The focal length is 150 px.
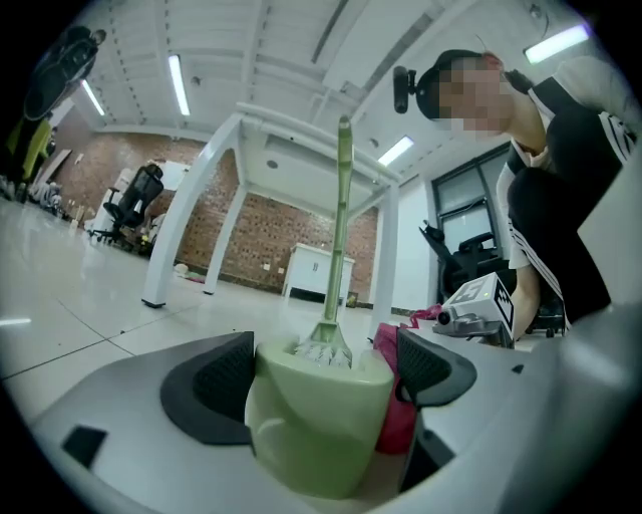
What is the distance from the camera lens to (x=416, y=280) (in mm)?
2252

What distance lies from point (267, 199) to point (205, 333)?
274.0 cm

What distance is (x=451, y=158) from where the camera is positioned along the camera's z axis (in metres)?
1.945

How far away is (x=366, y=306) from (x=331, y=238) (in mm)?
1584

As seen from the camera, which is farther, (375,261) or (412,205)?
(375,261)

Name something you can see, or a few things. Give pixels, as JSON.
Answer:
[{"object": "brush holder", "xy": [315, 427]}, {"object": "brush handle", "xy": [340, 220]}]

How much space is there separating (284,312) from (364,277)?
2603mm

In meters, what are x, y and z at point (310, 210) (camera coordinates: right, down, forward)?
(-0.124, -0.334, 1.044)

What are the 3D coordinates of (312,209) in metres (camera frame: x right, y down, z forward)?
(-0.110, -0.341, 1.045)

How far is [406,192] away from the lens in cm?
289.3

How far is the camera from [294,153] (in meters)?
0.538

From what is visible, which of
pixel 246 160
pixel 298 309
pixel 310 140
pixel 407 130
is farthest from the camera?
pixel 407 130

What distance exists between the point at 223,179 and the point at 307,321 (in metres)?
2.960

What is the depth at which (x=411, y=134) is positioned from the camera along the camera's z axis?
201.2 cm

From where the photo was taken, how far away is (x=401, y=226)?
283.8cm

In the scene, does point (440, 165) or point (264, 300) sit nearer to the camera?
point (264, 300)

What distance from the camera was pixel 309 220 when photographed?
286.4 cm

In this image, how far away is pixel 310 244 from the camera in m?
2.802
